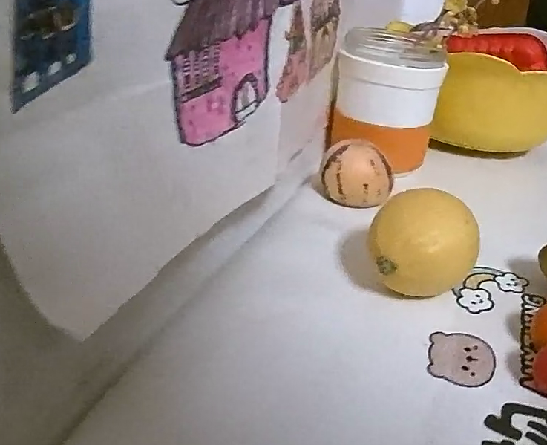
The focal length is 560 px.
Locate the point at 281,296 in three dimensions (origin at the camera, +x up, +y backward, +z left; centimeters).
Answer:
(-3.6, -27.3, -0.4)

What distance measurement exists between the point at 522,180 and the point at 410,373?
29.0 centimetres

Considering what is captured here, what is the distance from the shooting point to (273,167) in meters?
0.305

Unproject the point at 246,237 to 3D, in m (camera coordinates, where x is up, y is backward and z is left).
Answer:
(-0.008, -0.315, 0.016)

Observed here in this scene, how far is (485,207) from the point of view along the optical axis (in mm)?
388

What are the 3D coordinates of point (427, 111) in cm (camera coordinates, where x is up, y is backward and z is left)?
(8.7, -40.5, -11.3)

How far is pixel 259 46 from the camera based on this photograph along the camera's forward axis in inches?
10.36

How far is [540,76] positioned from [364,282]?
0.258 m

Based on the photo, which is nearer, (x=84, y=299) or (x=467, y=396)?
(x=84, y=299)

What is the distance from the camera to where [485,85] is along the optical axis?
422 millimetres

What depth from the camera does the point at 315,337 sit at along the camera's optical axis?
0.244m

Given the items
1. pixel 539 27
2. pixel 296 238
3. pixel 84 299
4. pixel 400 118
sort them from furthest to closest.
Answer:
pixel 539 27
pixel 400 118
pixel 296 238
pixel 84 299

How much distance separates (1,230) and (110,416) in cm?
8.8

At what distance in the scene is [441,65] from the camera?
1.280 ft

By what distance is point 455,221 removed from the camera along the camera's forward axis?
10.11 inches

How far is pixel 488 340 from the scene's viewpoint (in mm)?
243

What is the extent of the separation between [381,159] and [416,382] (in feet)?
0.589

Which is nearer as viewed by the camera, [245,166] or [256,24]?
[256,24]

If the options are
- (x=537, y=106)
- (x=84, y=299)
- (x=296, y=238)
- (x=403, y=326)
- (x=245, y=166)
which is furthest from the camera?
(x=537, y=106)

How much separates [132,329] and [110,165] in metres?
0.072

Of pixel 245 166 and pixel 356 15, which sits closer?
pixel 245 166

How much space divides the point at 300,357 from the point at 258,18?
0.160 metres

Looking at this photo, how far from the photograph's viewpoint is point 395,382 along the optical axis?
0.716 ft
